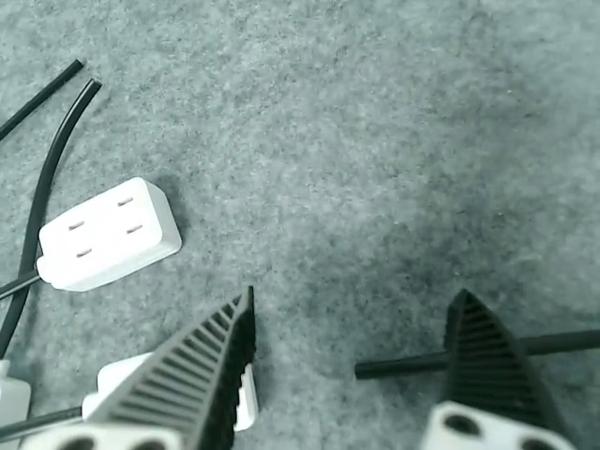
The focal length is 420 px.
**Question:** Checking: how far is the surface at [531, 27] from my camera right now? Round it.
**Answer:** 17 cm

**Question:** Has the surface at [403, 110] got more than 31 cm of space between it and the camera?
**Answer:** no

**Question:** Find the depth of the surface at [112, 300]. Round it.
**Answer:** 18 cm

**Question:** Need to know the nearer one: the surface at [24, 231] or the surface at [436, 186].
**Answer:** the surface at [436, 186]

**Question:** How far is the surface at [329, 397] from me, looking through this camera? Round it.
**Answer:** 15 cm

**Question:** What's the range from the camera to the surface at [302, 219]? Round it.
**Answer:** 17 cm

